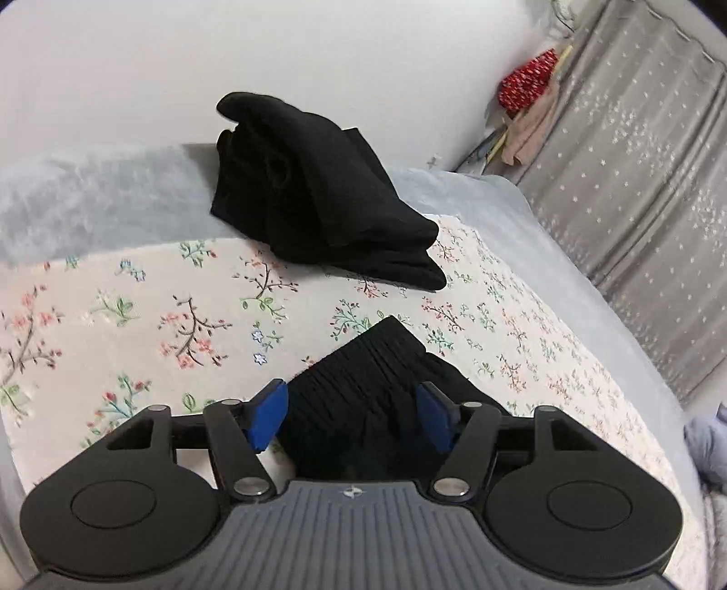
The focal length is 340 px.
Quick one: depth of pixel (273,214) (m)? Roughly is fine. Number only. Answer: 0.28
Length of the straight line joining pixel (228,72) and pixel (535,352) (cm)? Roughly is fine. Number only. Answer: 108
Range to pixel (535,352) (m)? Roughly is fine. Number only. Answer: 0.43
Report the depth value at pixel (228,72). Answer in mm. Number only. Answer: 787
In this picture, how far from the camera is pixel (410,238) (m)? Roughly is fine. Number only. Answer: 0.34
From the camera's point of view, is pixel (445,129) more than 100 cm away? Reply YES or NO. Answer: YES
